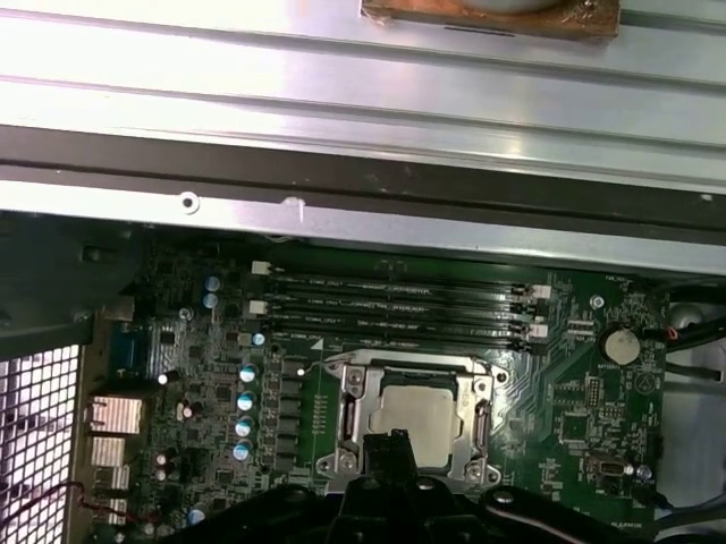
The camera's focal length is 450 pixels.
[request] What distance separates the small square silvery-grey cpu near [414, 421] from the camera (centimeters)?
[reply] Approximately 23.9cm
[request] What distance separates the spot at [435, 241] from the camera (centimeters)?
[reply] Approximately 10.0cm
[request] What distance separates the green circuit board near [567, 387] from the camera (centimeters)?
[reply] Approximately 25.2cm
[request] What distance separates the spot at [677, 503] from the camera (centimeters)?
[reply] Approximately 27.0cm
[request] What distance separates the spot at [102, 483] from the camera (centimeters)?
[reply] Approximately 22.5cm
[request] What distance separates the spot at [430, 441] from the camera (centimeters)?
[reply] Approximately 24.0cm
